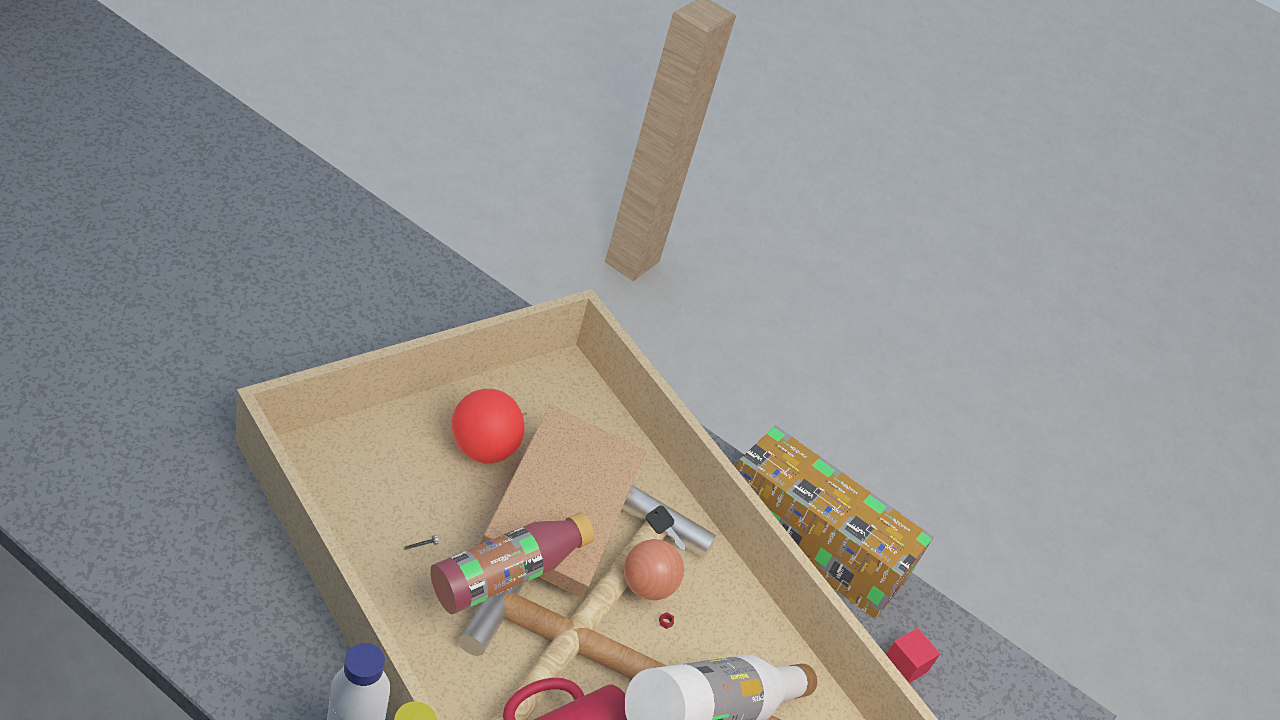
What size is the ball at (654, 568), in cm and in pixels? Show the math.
Physical span ≈ 5.5 cm
Edges: (654, 539), (654, 599)
Span in the image = 599 - 539 = 60 px
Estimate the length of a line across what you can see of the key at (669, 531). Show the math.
Physical span ≈ 5.0 cm
Edges: (652, 510), (684, 549)
Span in the image = √((684 - 652)² + (549 - 510)²) = 50 px
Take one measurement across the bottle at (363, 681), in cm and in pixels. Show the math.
Physical span ≈ 4.3 cm
Edges: (332, 681), (388, 681)
Span in the image = 388 - 332 = 56 px
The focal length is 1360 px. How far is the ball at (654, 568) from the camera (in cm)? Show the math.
Depth = focal length × physical span / span in the image = 1360 × 5.5 / 60 = 124.7 cm
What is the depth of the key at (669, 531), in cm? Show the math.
Depth = focal length × physical span / span in the image = 1360 × 5.0 / 50 = 136.0 cm
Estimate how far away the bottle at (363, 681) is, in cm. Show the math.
Depth = focal length × physical span / span in the image = 1360 × 4.3 / 56 = 104.4 cm
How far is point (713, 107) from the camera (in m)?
3.626
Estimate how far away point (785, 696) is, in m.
1.203
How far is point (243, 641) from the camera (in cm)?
117.4
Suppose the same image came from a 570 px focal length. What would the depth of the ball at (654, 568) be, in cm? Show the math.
Depth = focal length × physical span / span in the image = 570 × 5.5 / 60 = 52.2 cm
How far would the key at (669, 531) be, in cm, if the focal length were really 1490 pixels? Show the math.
Depth = focal length × physical span / span in the image = 1490 × 5.0 / 50 = 149.0 cm
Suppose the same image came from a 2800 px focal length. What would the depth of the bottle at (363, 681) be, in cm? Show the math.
Depth = focal length × physical span / span in the image = 2800 × 4.3 / 56 = 215.0 cm
